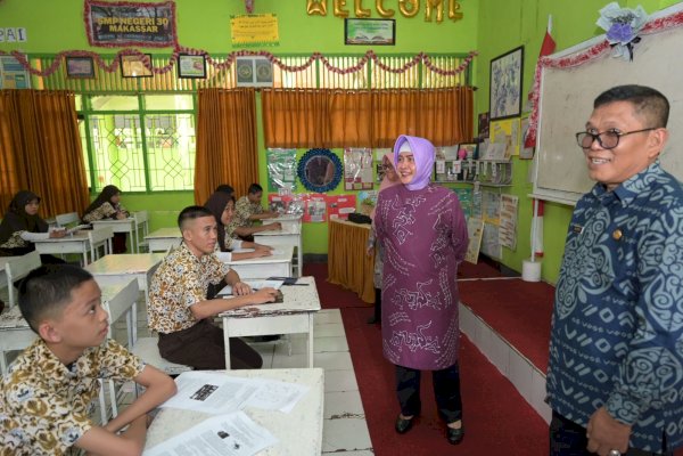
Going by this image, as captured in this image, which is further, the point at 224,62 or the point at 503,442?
the point at 224,62

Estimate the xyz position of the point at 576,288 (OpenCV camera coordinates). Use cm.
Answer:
(60, 16, 115)

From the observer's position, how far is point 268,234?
15.1ft

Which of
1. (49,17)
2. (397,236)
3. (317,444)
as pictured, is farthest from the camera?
(49,17)

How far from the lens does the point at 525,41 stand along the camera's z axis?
4375mm

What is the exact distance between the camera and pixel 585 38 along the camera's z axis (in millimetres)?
3424

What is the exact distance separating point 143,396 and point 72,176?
215 inches

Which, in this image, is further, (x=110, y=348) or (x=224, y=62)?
(x=224, y=62)

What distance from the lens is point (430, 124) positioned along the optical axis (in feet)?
19.6

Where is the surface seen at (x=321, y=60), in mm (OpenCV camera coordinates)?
(-260, -2173, 5859)

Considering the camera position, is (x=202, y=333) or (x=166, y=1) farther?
(x=166, y=1)

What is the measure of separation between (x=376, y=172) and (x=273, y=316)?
4260mm

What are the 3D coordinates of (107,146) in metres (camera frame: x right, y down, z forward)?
(-3.12, -1.08, 5.99)

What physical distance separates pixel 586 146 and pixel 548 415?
1.82 metres

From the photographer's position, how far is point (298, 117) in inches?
233

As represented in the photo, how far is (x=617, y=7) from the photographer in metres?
2.67

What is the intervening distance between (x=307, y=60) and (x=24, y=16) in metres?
3.52

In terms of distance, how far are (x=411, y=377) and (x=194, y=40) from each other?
5227 mm

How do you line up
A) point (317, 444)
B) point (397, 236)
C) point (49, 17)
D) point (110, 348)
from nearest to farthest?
point (317, 444) < point (110, 348) < point (397, 236) < point (49, 17)

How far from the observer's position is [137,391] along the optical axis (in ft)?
6.74

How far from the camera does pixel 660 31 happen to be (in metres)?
2.56

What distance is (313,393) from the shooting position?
54.1 inches

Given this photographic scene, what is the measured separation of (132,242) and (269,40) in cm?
310
